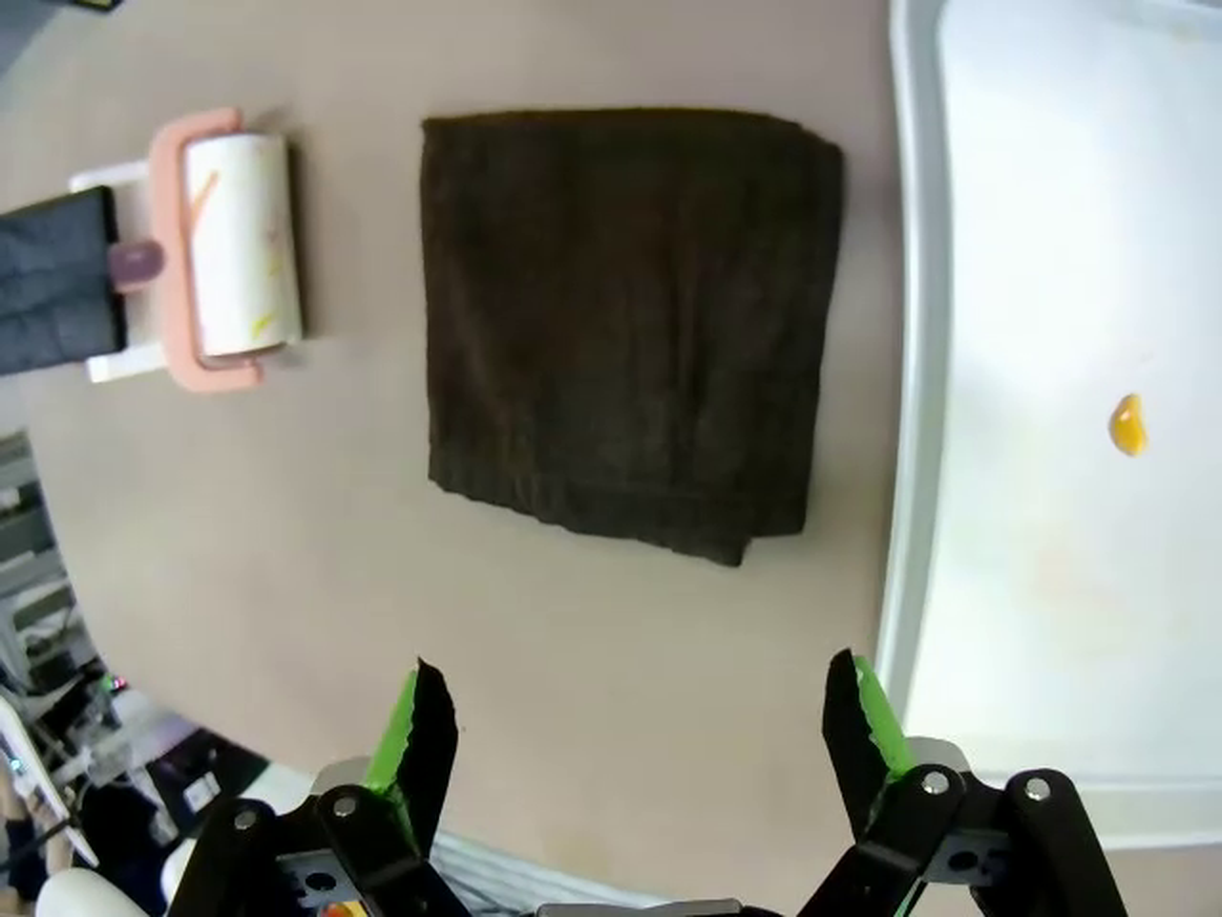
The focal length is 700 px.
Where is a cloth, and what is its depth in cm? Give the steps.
Location: (631, 327)
Edge pixels: (618, 537), (635, 107)
Size in pixels = sqrt((635 - 618)**2 + (537 - 107)**2) = 430 px
Actual size ~ 16.9 cm
Distance = focal length * actual size / size in pixels = 700 * 16.9 / 430 = 27.5 cm
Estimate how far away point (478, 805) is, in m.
0.40
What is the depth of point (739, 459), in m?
0.26
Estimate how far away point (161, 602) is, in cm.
48.6
